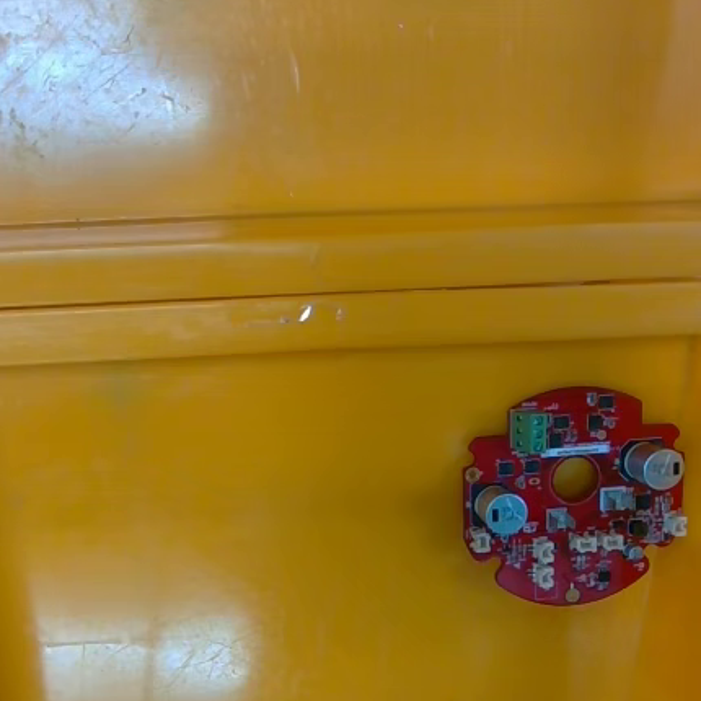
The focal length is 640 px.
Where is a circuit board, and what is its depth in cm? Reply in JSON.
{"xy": [520, 499], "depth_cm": 24.0}
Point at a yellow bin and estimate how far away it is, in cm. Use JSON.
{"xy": [211, 325], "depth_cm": 17.4}
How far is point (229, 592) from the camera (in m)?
0.275
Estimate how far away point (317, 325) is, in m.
0.175
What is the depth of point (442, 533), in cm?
27.1
